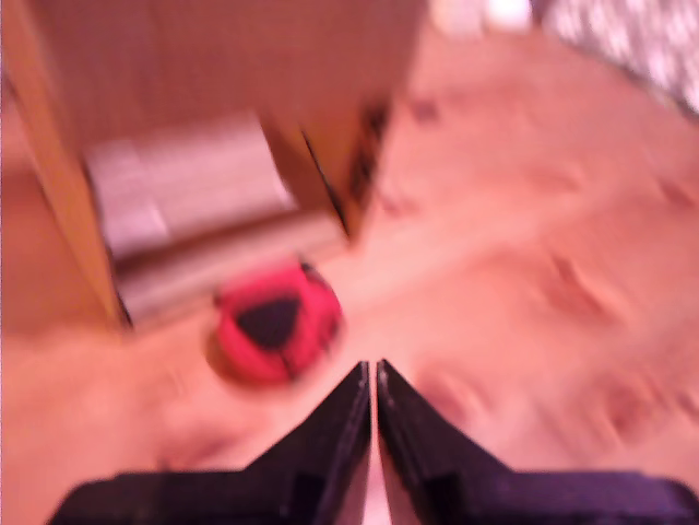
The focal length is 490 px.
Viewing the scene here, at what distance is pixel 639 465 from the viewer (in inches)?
9.69

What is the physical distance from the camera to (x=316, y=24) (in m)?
0.175

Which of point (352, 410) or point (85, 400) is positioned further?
point (85, 400)

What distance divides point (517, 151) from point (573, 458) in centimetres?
28.9

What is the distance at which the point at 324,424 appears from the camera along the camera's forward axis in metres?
0.092

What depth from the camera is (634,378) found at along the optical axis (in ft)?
0.935

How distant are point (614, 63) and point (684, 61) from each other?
0.260ft

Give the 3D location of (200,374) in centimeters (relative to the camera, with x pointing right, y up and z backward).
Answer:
(-7.4, -5.3, -24.1)

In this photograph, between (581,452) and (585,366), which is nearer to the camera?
(581,452)

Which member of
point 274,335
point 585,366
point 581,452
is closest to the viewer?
point 274,335

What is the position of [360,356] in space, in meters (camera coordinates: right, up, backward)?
(0.004, -0.048, -0.264)

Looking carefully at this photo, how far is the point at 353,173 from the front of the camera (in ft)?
0.961

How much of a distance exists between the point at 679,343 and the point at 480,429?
0.160 metres

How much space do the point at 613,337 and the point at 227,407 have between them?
23.2cm

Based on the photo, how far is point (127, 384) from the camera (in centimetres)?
23.1

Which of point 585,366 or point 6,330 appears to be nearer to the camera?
point 6,330

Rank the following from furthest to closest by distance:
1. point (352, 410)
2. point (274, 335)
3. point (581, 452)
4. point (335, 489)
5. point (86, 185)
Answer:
point (581, 452) → point (274, 335) → point (86, 185) → point (352, 410) → point (335, 489)

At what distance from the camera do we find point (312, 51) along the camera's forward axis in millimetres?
182

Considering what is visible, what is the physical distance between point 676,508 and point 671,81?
67.2 centimetres

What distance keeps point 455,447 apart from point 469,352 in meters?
0.202

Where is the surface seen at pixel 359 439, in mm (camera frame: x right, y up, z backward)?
(1, -34, -96)

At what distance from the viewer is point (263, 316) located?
0.222m

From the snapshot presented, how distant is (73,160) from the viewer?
0.525ft
